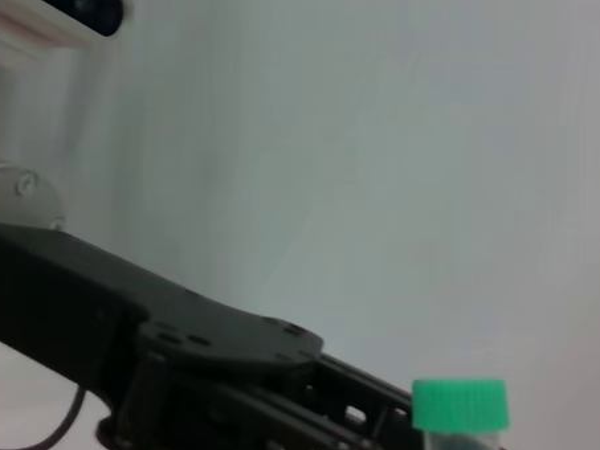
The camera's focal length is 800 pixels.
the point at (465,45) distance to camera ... 20.4 inches.
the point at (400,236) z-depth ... 21.8 inches.
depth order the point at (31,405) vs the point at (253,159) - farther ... The point at (253,159).
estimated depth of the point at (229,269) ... 28.4 inches.
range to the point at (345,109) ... 23.9 inches.
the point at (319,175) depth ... 24.7 inches.
